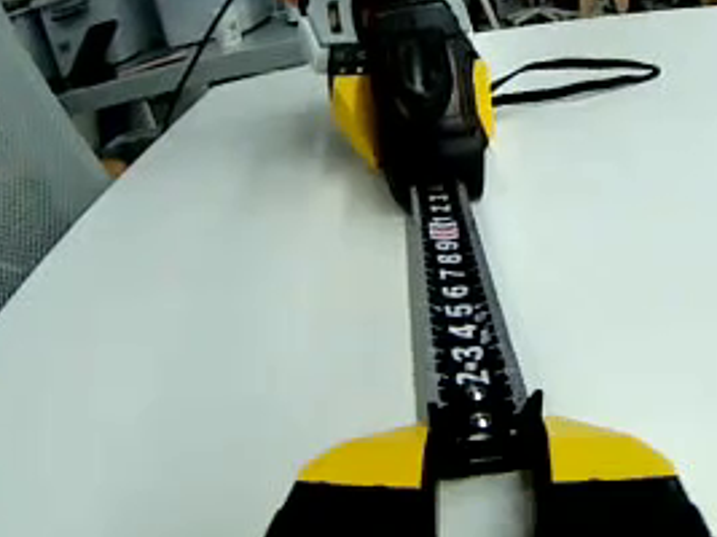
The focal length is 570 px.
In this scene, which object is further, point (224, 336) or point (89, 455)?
point (224, 336)

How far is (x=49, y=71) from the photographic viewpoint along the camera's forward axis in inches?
52.68

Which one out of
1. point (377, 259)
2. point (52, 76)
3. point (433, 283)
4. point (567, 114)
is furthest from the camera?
point (52, 76)

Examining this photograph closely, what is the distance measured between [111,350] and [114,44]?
4.285 feet

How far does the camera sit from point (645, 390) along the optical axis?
132mm

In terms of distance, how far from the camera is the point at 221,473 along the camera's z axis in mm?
144

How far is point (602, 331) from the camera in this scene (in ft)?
0.509

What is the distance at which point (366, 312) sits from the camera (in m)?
0.192

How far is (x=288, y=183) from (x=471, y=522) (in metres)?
0.224

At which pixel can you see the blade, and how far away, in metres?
(460, 315), 0.159 metres

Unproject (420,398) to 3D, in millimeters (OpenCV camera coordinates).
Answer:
(15, 34, 143)

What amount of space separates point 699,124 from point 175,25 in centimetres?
129.1

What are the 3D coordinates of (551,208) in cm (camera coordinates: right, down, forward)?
(7.9, -2.4, 22.2)

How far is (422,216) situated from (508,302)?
0.052 meters

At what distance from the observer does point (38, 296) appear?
25.1 centimetres

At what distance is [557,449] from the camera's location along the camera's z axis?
9.5 cm

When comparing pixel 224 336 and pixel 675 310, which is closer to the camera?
pixel 675 310

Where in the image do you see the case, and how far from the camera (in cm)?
(420,106), 21.9 cm

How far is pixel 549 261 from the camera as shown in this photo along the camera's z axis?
0.192m
